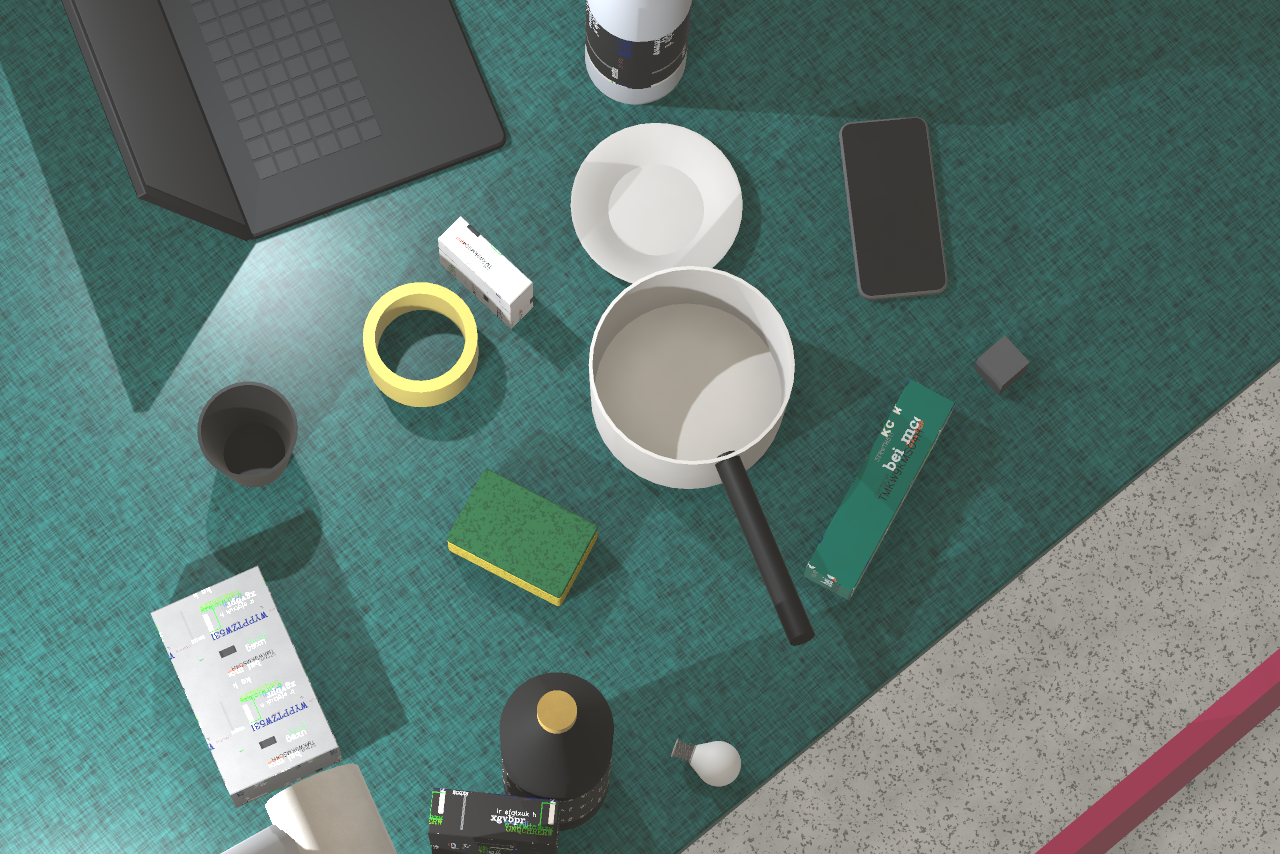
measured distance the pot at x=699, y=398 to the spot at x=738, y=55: 1 foot.
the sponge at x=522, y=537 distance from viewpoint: 10 feet.
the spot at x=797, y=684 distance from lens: 10 feet.
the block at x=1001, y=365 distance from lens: 11 feet.
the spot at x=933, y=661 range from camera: 13 feet.
